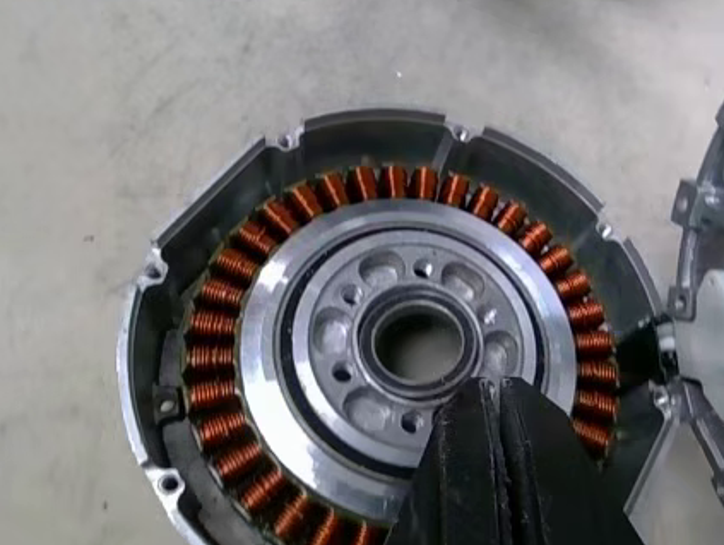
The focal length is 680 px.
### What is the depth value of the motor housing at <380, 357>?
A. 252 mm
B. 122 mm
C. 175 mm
B

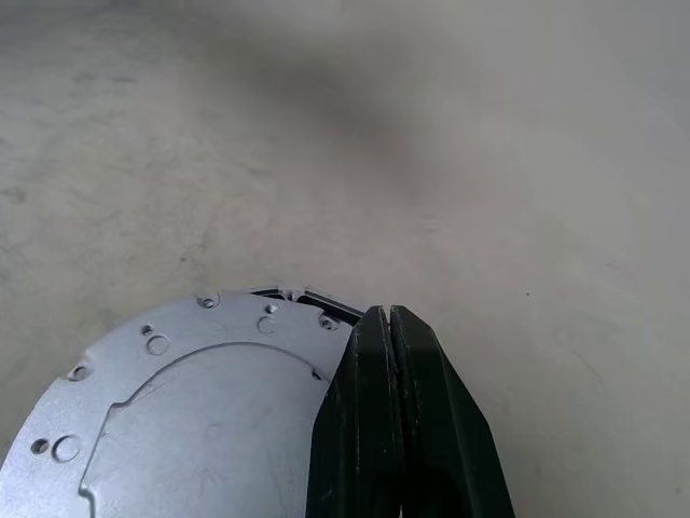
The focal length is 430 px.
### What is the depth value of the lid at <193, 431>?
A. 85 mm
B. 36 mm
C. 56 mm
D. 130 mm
A

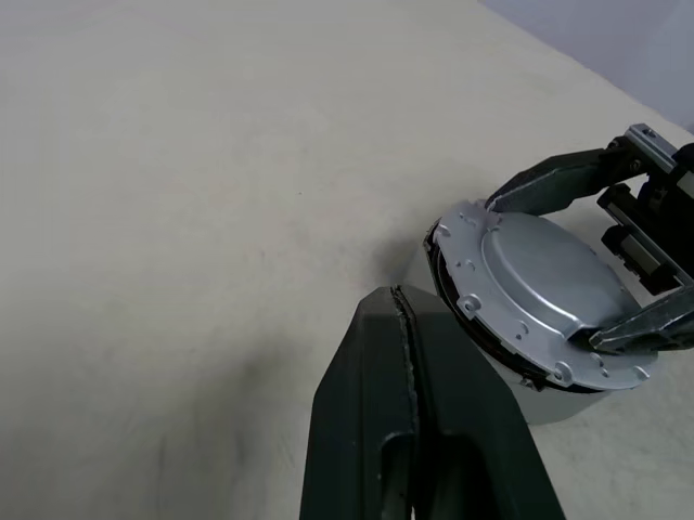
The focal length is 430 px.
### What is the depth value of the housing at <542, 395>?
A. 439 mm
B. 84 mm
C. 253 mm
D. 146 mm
D

